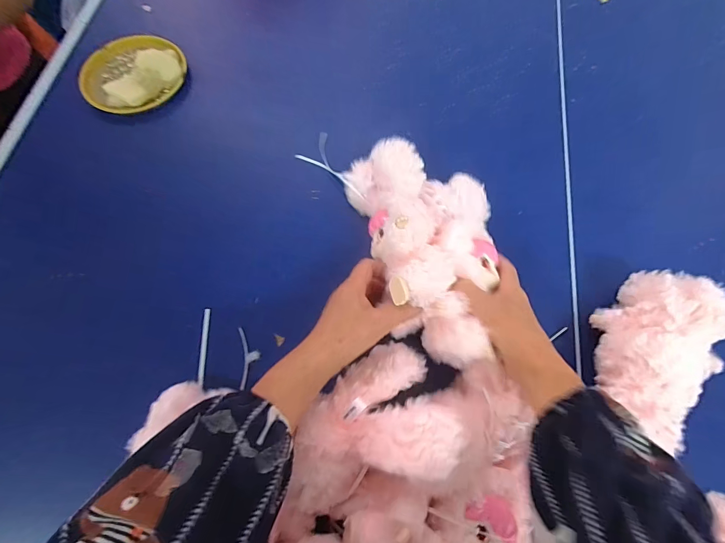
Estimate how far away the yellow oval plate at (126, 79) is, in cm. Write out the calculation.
Edges: (78, 75), (187, 75)
True size ≈ 16.0 cm
Size in the image = 187 - 78 = 109 px
Focal length ≈ 360 px
Depth = focal length · true size / size in the image = 360 · 16.0 / 109 = 52.8 cm
